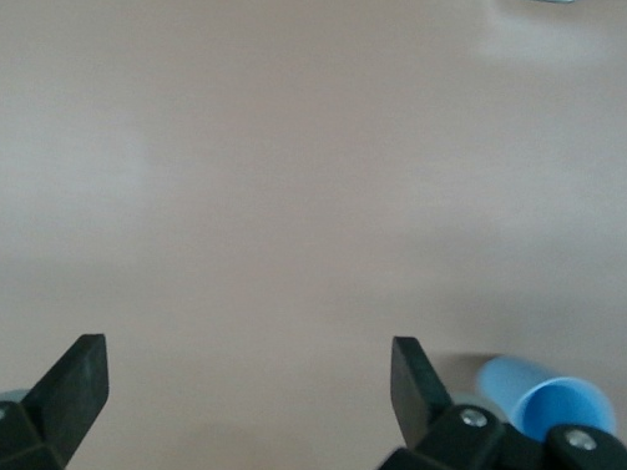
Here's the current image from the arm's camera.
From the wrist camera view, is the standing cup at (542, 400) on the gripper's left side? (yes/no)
No
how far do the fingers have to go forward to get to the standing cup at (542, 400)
271 millimeters
